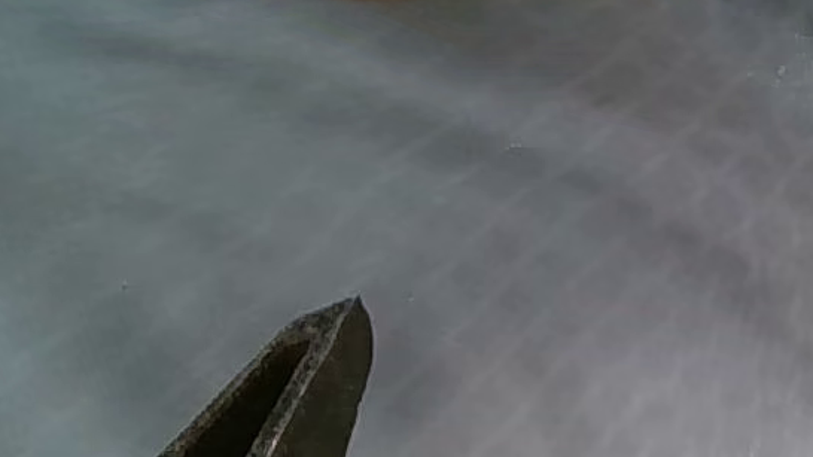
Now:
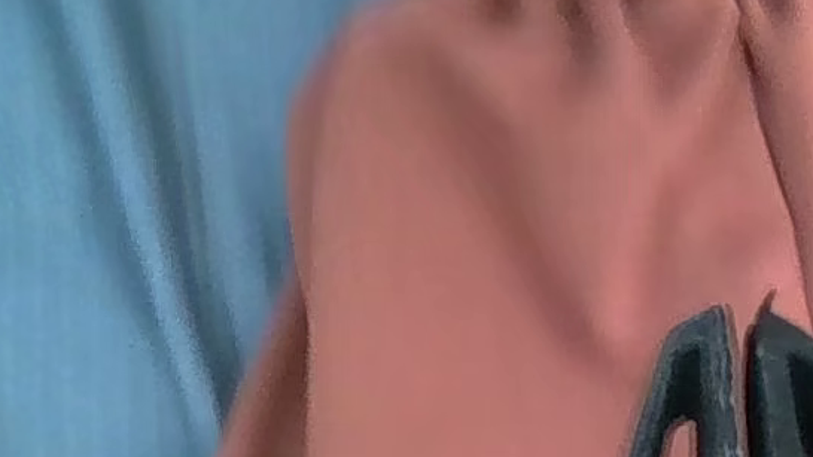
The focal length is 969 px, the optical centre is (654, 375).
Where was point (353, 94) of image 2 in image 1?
out of view
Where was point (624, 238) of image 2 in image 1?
out of view
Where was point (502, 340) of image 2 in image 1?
out of view
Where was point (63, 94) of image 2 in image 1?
out of view
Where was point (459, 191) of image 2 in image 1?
out of view
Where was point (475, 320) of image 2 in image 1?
out of view
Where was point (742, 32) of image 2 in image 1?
out of view
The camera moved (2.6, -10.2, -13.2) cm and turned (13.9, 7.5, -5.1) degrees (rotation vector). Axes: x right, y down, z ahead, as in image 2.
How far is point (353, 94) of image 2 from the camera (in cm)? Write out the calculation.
Match in image 1: out of view, so can't triangulate
Depth by eye ≈ 25.3 cm
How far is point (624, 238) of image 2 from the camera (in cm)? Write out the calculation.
Match in image 1: out of view, so can't triangulate
Depth by eye ≈ 26.6 cm
